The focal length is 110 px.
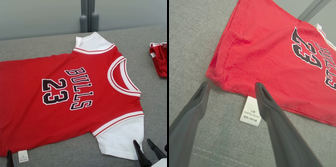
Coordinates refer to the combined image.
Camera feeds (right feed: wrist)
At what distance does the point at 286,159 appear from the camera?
60mm

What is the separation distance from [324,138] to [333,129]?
0.098 feet

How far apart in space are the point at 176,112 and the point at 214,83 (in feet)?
0.155

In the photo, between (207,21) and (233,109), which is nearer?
(233,109)

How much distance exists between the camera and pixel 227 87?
12.3 centimetres

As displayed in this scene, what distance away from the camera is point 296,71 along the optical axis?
0.677 ft

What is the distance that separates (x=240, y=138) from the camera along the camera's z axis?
0.126m

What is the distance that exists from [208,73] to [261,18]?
183 mm

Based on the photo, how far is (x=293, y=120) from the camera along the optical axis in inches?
6.68

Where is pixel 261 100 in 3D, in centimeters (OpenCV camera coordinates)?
(0.6, 1.3, 8.9)

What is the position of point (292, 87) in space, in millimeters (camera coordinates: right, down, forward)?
(60, 6, 188)

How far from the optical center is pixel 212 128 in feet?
0.370

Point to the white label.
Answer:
[250, 111]

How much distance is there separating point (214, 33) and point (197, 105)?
0.119m

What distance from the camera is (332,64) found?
12.40 inches

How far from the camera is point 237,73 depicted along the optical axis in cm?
13.9

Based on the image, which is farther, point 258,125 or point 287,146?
point 258,125

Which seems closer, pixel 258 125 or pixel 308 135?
pixel 258 125
